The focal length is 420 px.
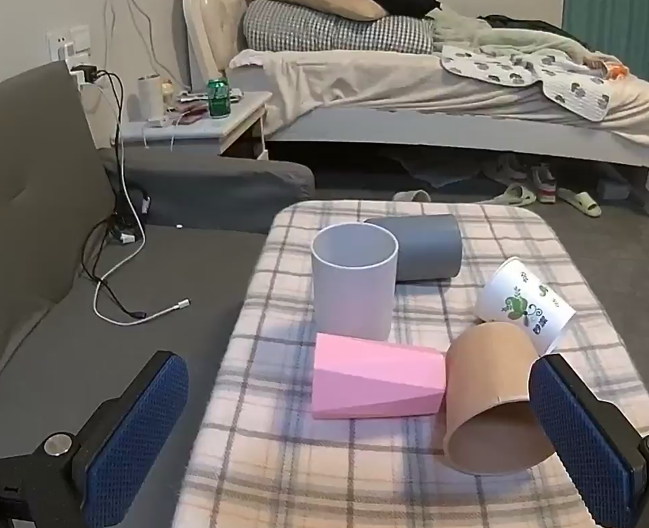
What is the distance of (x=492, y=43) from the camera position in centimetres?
169.9

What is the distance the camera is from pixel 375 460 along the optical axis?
28.2cm

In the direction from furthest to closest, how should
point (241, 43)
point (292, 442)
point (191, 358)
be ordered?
point (241, 43)
point (191, 358)
point (292, 442)

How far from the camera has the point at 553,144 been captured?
1424mm

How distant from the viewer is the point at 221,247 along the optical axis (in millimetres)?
880

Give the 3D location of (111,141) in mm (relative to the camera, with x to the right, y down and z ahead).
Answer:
(-631, -344, 1073)

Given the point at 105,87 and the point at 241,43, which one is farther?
the point at 241,43

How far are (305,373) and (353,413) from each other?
0.074m

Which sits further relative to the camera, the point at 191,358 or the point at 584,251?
the point at 584,251

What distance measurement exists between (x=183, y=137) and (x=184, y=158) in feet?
0.542

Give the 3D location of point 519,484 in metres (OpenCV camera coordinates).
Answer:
(0.137, 0.163, 0.248)

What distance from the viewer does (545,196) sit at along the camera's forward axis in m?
1.626

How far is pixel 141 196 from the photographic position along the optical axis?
951mm

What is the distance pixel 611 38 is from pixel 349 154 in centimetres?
240.1

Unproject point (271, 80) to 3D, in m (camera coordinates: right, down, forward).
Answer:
(-0.213, -0.696, 1.480)

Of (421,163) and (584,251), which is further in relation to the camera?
(421,163)

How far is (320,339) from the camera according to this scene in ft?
0.997

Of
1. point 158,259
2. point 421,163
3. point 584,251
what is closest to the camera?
point 158,259

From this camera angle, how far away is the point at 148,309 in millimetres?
722

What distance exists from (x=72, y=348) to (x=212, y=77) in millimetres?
1230

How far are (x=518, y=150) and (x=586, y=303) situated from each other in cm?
126.2

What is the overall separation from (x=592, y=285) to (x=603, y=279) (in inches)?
2.57

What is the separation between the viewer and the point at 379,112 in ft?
4.866
